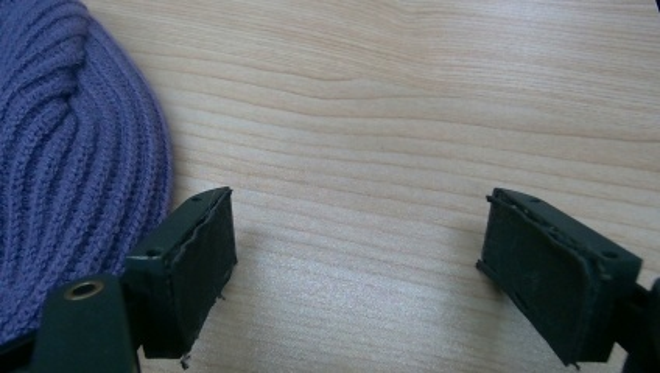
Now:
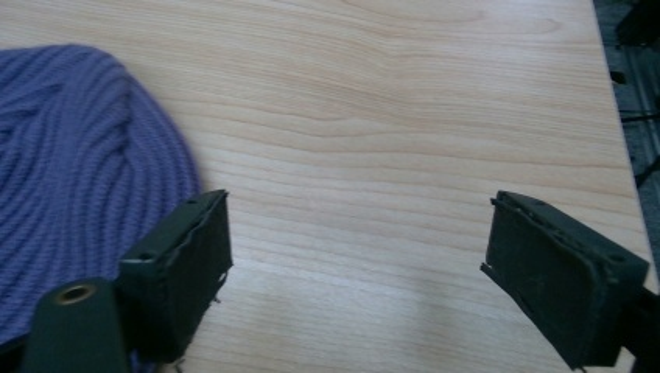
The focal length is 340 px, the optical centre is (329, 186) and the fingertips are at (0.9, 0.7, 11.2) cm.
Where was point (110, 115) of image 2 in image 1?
[55, 55]
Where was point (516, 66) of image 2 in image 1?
[555, 26]
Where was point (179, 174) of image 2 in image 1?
[141, 132]
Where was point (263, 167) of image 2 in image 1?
[250, 131]
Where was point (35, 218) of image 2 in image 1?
out of view
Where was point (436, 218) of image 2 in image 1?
[462, 197]
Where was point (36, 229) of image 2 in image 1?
out of view
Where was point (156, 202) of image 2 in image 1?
[107, 162]
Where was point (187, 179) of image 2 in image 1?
[150, 138]
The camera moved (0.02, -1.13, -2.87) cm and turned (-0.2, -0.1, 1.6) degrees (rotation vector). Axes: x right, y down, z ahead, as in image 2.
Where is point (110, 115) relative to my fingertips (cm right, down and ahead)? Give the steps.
Same point in image 1: (55, 55)
Lens distortion: small
With the camera's turn undone = (55, 55) rotated by (0.2, 0.1, -1.6) degrees = (52, 62)
Shift in x = 52 − 110 = -58 px
Pixels from centre = 52 − 329 = -277 px
Depth = (focal length × move right − pixels from centre × move ahead) ÷ shift = (340 × 0.02 − (-277) × (-2.87)) ÷ (-58) = (6.8 − 794.99) ÷ (-58) = -788.19 ÷ (-58) = 13.6 cm
Right of the camera ≈ -8.9 cm
Down from the camera ≈ -2.9 cm
Offset = (right, down, depth) − fingertips = (-8.9, -2.9, 13.6) − (0.9, 0.7, 11.2) = (-9.8, -3.6, 2.4) cm
Is that point where the fingertips would close? no
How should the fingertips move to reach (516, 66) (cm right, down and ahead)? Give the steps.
Same point in image 1: (555, 26)
Lens distortion: small
With the camera's turn undone = (555, 26) rotated by (0.2, 0.1, -1.6) degrees = (552, 18)
Shift in y = 18 − 66 = -48 px
Pixels from centre = 18 − 186 = -168 px
Depth = (focal length × move down − pixels from centre × move ahead) ÷ shift = (340 × (-1.13) − (-168) × (-2.87)) ÷ (-48) = (-384.2 − 482.16) ÷ (-48) = -866.36 ÷ (-48) = 18.0 cm
Right of the camera = (x − centre x) × depth ÷ focal length = (516 − 329) × 18.0 ÷ 340 = 9.9 cm
Down from the camera = (y − centre y) × depth ÷ focal length = (66 − 186) × 18.0 ÷ 340 = -6.4 cm
Offset = (right, down, depth) − fingertips = (9.9, -6.4, 18.0) − (0.9, 0.7, 11.2) = (9.0, -7.1, 6.8) cm
Is that point where the fingertips would close? no
